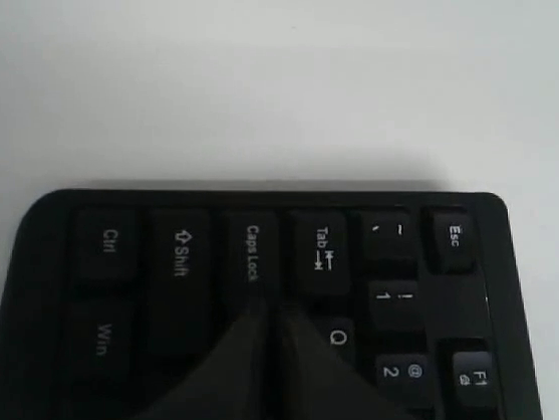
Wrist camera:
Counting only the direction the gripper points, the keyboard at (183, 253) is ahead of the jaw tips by 1.9 centimetres.
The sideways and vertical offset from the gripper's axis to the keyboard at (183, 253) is 2.3 centimetres left and 2.0 centimetres up.
